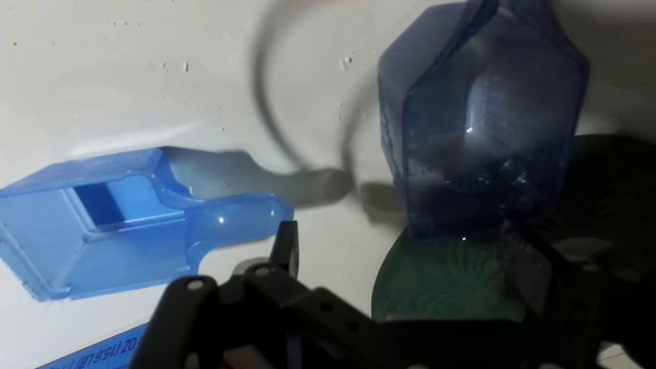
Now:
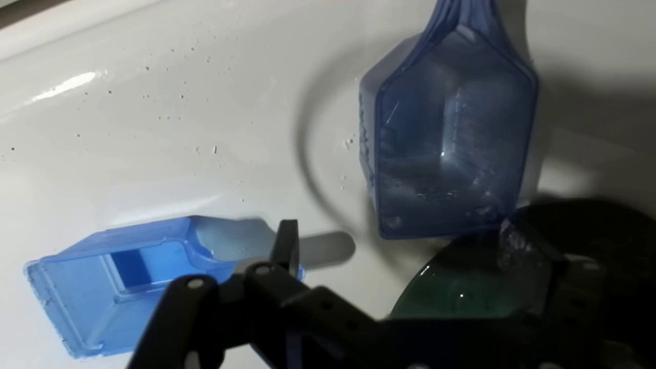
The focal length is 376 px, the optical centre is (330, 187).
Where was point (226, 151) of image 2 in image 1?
[200, 69]
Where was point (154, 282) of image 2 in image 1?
[127, 220]
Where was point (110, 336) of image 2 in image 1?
[79, 279]
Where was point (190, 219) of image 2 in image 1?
[162, 151]
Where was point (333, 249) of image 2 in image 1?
[327, 187]
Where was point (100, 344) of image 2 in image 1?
[68, 287]
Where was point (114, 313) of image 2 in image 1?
[82, 253]
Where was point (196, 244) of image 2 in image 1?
[169, 179]
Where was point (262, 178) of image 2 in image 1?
[245, 104]
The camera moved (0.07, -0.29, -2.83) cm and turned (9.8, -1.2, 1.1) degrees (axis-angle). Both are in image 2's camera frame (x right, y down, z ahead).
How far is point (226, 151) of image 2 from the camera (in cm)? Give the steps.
Match in image 1: (200, 69)
Lens distortion: small
Corrected for the turn = (200, 69) rotated by (-9.8, 1.2, -1.1) degrees = (212, 140)
Disparity in x = 212 − 226 = -14 px
Pixels from centre = 212 − 330 = -118 px
Depth = (focal length × move right − pixels from centre × move ahead) / disparity = (376 × 0.07 − (-118) × (-2.83)) / (-14) = (26.32 − 333.94) / (-14) = -307.62 / (-14) = 22.0 cm
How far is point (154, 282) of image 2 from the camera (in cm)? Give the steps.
Match in image 1: (127, 220)
Lens distortion: small
Corrected for the turn = (127, 220) rotated by (-9.8, 1.2, -1.1) degrees = (132, 290)
Disparity in x = 132 − 154 = -22 px
Pixels from centre = 132 − 330 = -198 px
Depth = (focal length × move right − pixels from centre × move ahead) / disparity = (376 × 0.07 − (-198) × (-2.83)) / (-22) = (26.32 − 560.34) / (-22) = -534.02 / (-22) = 24.3 cm
